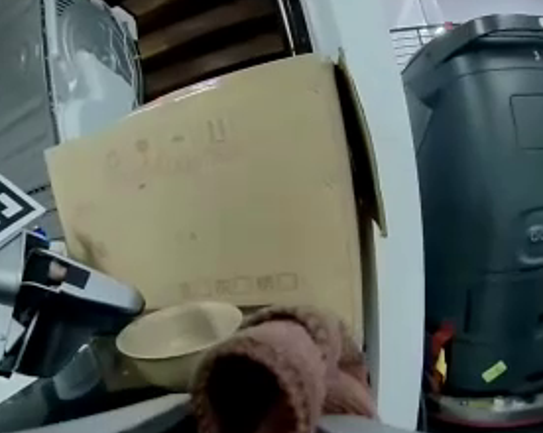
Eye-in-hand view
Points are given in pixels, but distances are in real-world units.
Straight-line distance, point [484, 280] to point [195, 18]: 2.02 m.
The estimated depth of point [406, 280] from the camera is 0.56 m.
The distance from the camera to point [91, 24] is 0.92 m.
